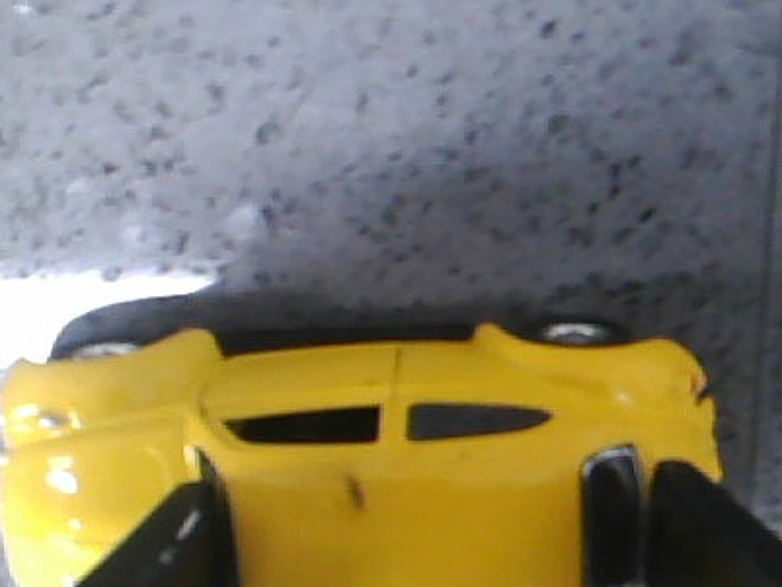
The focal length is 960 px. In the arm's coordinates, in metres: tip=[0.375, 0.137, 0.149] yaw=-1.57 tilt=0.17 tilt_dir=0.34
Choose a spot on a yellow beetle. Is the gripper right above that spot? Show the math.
Yellow beetle: at (435, 496)
Going straight down, the gripper lands at: (451, 547)
Error right in the picture ≈ -0.002 m
Error up in the picture ≈ 0.009 m
Picture right, in the arm's axes = (cos(yaw), sin(yaw)) = (cos(-1.57), sin(-1.57)) = (0.001, -1.000)
Picture up, in the arm's axes = (-sin(yaw), cos(yaw)) = (1.000, 0.001)
Move = error right × picture right + error up × picture up = -0.002 × (0.001, -1.000) + 0.009 × (1.000, 0.001) = (0.009, 0.002) m
Goal = tip + move = (0.375, 0.137) + (0.009, 0.002) = (0.384, 0.139) m
Length of the move = √(0.009² + 0.002²) = 0.009 m
Lined up (within 0.02 m)? 0.009 < 0.02, so yes
